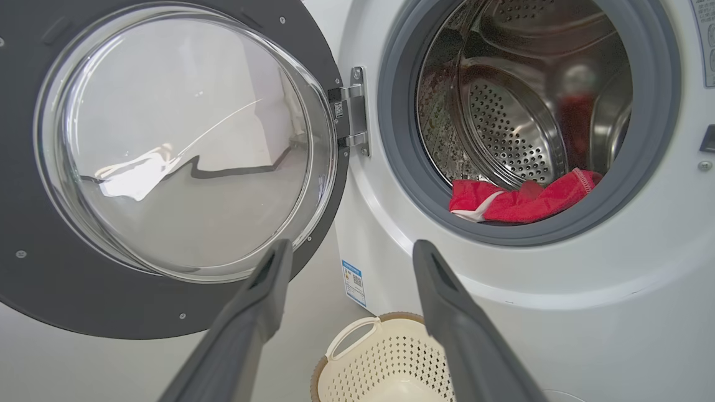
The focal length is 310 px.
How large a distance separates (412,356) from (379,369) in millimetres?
62

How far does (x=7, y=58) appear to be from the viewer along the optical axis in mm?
214

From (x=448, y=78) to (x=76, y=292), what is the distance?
28.42 inches

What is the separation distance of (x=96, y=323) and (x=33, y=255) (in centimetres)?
9.1

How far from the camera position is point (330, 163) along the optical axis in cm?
47.7

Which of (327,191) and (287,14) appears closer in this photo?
(287,14)

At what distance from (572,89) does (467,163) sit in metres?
0.241

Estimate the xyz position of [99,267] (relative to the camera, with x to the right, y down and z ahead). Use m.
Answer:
(-0.263, 0.068, 0.288)

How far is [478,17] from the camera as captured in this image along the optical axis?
0.597m

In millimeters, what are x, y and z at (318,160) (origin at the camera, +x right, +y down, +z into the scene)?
(-60, -62, 467)

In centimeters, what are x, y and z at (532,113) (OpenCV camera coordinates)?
(37.6, -18.8, 66.0)

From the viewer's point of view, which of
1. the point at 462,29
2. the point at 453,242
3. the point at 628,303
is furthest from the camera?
the point at 462,29

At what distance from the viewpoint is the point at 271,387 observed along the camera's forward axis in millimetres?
557

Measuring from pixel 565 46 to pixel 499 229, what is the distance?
0.410 meters

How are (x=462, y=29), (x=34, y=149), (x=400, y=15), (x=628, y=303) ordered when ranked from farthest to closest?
(x=462, y=29) → (x=400, y=15) → (x=628, y=303) → (x=34, y=149)

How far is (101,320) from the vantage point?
29.1 centimetres

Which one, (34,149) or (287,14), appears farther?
(287,14)

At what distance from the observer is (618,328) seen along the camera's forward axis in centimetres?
31.4

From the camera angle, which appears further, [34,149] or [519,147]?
[519,147]

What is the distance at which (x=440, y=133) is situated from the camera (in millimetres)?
698

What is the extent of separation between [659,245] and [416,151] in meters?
0.318

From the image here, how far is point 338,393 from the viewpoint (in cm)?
46.6

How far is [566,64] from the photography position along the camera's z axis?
57.9 centimetres
